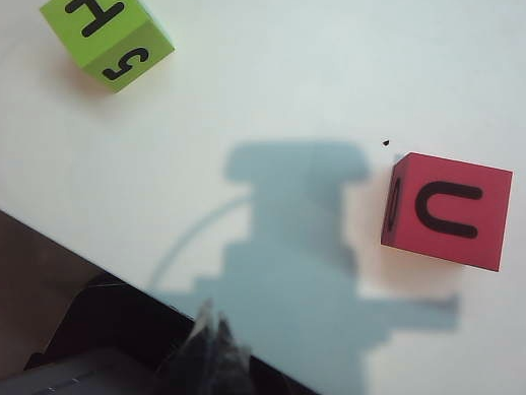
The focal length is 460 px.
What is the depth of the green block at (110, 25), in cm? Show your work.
Actual size ≈ 5.1 cm
Edge pixels: (71, 55), (140, 4)
Size in the image = √((140 − 71)² + (55 − 4)²) = 86 px
Depth = focal length × actual size ÷ size in the image = 460 × 5.1 ÷ 86 = 27.3 cm
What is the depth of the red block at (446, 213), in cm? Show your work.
Actual size ≈ 4.9 cm
Edge pixels: (438, 257), (457, 162)
Size in the image = √((457 − 438)² + (257 − 162)²) = 97 px
Depth = focal length × actual size ÷ size in the image = 460 × 4.9 ÷ 97 = 23.2 cm
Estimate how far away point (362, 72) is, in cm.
30.1
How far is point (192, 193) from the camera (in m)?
0.302
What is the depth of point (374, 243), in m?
0.282
